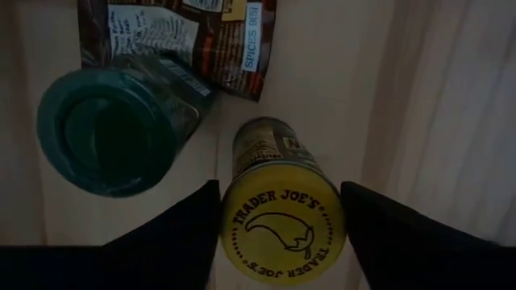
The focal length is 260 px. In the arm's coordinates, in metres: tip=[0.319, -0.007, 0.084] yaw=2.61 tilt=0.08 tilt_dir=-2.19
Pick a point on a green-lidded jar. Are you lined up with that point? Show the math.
Green-lidded jar: pixel (122, 112)
Going straight down, the gripper lands at: (285, 190)
Error right in the image ≈ -0.057 m
Error up in the image ≈ 0.034 m
Image right, in the arm's axes = (cos(yaw), sin(yaw)) = (cos(2.61), sin(2.61)) = (-0.862, 0.507)
Image up, in the arm's axes = (-sin(yaw), cos(yaw)) = (-0.507, -0.862)
Move = error right · image right + error up · image up = -0.057 · (-0.862, 0.507) + 0.034 · (-0.507, -0.862) = (0.032, -0.058) m
Target = tip + move = (0.319, -0.007) + (0.032, -0.058) = (0.351, -0.065) m
Distance to move = √(0.032² + (-0.058)²) = 0.066 m
Lined up (within 0.02 m)? 0.066 ≥ 0.02, so no
